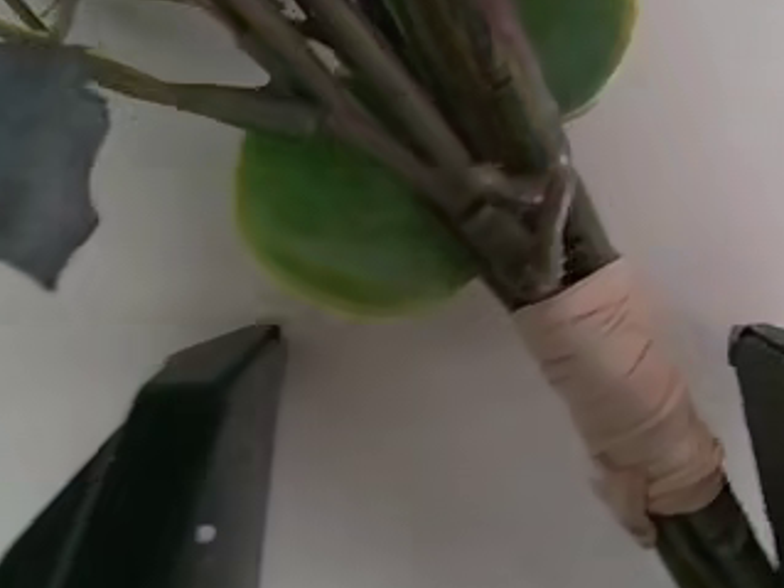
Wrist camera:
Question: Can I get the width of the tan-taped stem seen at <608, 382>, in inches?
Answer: Best guess: 0.5 in.

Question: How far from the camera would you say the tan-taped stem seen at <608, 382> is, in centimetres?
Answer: Close to 9.4 cm.

